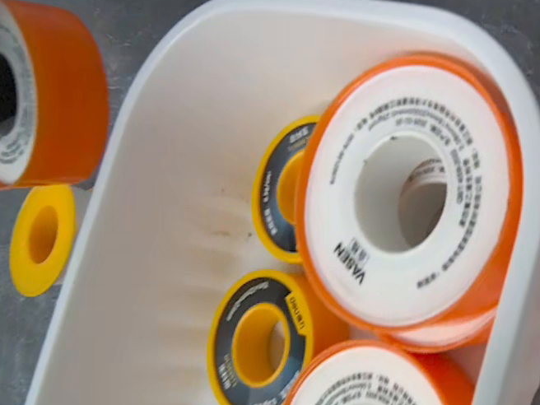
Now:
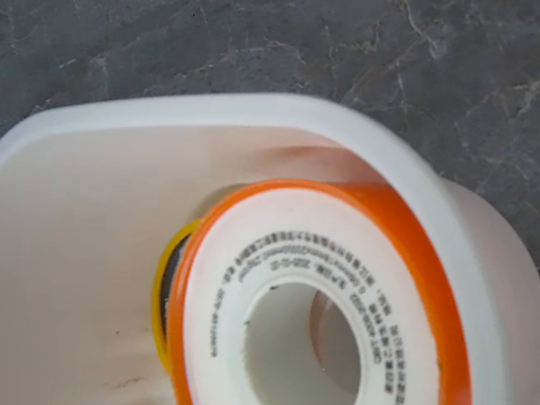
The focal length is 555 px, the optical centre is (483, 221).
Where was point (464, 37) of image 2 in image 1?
out of view
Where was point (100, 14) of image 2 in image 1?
out of view
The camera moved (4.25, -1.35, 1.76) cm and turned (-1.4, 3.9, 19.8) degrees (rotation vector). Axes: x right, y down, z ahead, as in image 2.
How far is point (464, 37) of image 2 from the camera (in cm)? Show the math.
In image 1: out of view, so can't triangulate
Depth by eye ≈ 16.1 cm
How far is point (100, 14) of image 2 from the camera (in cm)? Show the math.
In image 1: out of view, so can't triangulate
Depth by eye ≈ 22.5 cm
